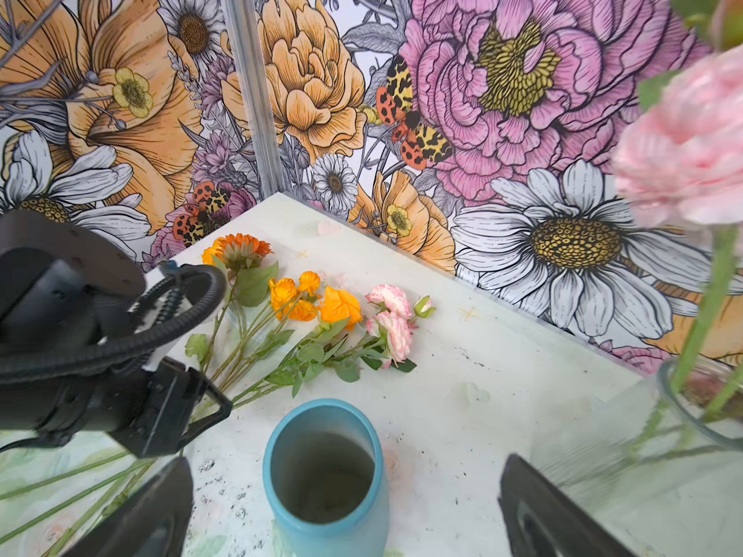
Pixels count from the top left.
Zoomed in at the bottom of this image and scrolling up, which of the pink flower at (708, 153) or the vase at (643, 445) comes into view first?
The vase

If you set aside whichever of the vase and the pink flower at (708, 153) is farther from the camera, is the pink flower at (708, 153) what remains?
Yes

If a depth map placed the vase at the distance where the pink flower at (708, 153) really is, would the mapped distance for the vase be too low or too high?
Too low

